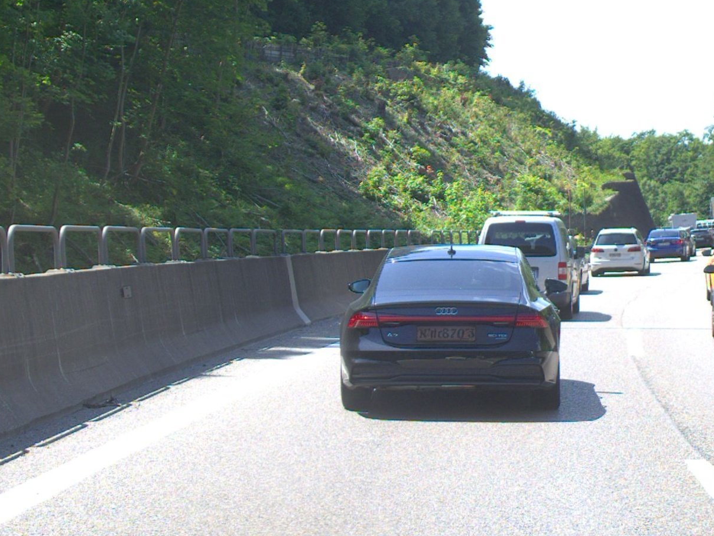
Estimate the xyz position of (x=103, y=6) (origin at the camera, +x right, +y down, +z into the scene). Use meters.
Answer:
(-8.63, -8.83, 68.88)

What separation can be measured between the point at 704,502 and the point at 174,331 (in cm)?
1119

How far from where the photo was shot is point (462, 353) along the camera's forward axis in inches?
633

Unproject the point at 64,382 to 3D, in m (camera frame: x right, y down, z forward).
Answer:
(-2.41, 0.94, 16.73)

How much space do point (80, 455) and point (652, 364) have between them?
10.7 m

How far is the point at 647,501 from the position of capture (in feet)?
37.2

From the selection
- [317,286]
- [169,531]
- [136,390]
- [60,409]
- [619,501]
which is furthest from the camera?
[317,286]

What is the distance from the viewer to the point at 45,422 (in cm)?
1539

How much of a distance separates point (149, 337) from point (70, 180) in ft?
158

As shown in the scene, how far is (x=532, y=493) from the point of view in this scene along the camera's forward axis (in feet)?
38.4

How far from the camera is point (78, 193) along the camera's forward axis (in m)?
70.2

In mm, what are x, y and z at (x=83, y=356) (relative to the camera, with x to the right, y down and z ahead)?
(-2369, 759, 17589)

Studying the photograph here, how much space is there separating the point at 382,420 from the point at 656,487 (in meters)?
4.65

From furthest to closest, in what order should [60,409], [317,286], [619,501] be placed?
[317,286]
[60,409]
[619,501]

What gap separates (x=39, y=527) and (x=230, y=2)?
68422 millimetres

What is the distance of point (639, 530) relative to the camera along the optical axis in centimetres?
1021

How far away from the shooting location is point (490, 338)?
52.8ft

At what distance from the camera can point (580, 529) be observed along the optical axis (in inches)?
400

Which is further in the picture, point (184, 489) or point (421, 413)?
point (421, 413)

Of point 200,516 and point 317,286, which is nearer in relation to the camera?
point 200,516

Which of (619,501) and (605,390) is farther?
(605,390)

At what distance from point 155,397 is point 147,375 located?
3.29 feet

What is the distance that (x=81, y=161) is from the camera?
6968 cm
